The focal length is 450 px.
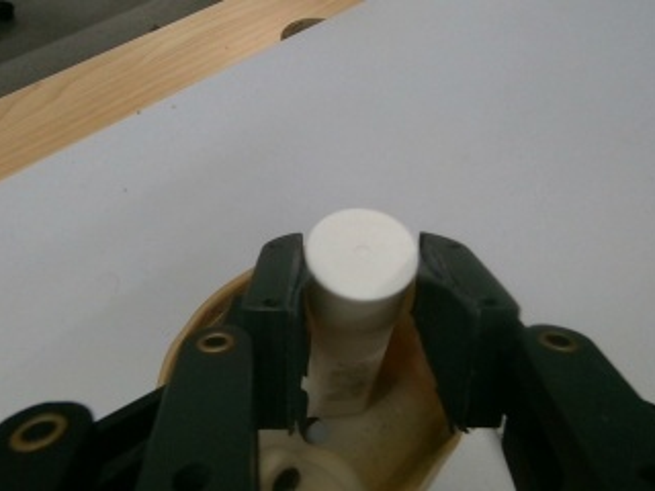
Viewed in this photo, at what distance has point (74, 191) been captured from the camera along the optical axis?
0.225 metres

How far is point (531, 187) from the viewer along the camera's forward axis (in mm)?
236

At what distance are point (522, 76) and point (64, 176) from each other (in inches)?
10.91

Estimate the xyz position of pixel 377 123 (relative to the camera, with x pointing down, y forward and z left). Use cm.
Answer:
(-7.0, 25.8, -2.9)

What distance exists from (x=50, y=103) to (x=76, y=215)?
0.123m

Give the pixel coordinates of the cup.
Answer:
(394,451)

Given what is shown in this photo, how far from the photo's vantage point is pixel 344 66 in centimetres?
28.4

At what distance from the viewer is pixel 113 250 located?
20.7cm

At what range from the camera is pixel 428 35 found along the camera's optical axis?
304 millimetres

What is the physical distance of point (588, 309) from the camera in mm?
200

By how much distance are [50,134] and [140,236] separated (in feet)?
0.407

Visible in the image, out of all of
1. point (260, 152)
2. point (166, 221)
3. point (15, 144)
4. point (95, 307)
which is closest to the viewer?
point (95, 307)

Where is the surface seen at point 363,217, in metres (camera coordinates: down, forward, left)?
(-0.006, 0.090, -0.007)

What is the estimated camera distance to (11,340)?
18.3 cm

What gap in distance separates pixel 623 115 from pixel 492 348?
0.263 metres

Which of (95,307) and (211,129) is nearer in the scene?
(95,307)

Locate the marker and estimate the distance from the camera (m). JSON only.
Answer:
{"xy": [359, 269], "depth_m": 0.082}

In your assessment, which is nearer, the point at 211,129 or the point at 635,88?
the point at 211,129

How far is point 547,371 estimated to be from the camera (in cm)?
6.3
